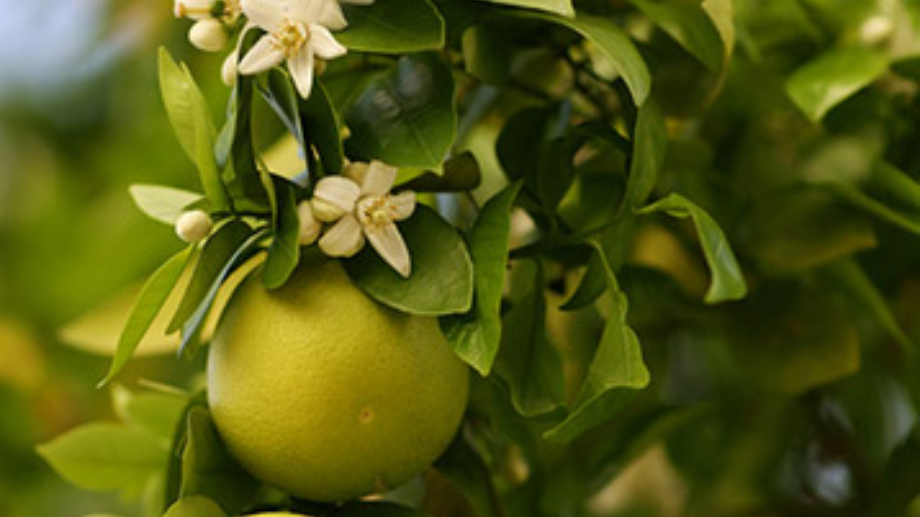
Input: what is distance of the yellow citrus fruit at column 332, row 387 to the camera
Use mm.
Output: Estimated at 829 mm.
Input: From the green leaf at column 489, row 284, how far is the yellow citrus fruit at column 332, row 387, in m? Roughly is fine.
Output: Just about 0.06 m.
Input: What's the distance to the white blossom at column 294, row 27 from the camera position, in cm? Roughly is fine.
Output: Around 84 cm.
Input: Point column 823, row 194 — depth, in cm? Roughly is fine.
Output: Close to 98 cm.
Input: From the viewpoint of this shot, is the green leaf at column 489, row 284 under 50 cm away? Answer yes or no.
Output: no
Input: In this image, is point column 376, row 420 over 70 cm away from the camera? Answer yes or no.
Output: yes
